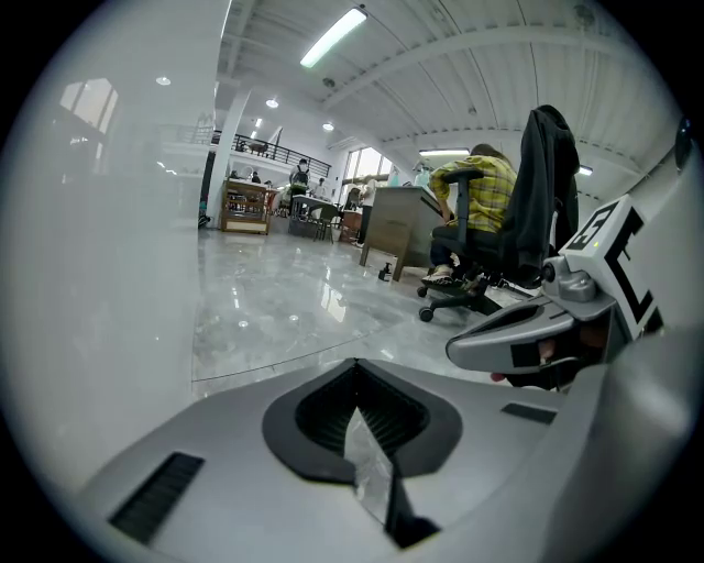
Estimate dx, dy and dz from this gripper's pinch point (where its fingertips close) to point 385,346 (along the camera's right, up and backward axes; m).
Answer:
(0.092, -0.149, -0.367)

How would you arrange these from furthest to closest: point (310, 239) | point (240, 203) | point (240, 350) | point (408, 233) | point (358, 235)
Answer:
point (358, 235) → point (310, 239) → point (240, 203) → point (408, 233) → point (240, 350)

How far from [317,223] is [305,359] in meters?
3.059

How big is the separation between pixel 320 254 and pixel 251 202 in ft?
5.460

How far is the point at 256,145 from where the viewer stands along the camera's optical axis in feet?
16.219

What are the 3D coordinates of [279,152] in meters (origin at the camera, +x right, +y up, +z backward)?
(-2.925, 5.174, -5.427)

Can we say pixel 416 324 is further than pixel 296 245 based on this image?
No

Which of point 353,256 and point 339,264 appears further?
point 353,256

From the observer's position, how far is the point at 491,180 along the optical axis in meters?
0.584

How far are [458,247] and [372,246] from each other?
2.781 feet

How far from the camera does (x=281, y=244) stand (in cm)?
180.5

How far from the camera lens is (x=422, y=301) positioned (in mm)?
956

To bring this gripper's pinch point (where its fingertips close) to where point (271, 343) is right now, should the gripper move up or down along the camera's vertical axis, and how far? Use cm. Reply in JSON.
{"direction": "down", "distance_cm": 10.7}

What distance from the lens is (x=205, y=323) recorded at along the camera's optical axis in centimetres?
36.0

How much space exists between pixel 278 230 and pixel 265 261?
7.804ft

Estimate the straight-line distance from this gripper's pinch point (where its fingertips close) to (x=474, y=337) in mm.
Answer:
98

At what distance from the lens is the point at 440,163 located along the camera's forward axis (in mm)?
3920

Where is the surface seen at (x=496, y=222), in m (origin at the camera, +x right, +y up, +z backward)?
(0.685, 0.274, -0.621)

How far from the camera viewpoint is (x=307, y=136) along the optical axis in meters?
5.364

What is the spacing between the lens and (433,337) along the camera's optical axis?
58.1 centimetres

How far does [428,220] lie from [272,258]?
4.224ft

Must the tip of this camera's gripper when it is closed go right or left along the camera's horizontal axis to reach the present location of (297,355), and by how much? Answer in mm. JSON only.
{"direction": "left", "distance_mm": 139}

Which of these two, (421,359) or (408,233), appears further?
(408,233)

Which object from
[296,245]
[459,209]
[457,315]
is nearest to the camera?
[459,209]

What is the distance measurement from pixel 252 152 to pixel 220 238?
6.289 metres

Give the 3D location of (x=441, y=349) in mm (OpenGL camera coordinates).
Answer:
(307, -239, -509)

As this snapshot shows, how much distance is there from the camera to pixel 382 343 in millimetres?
488
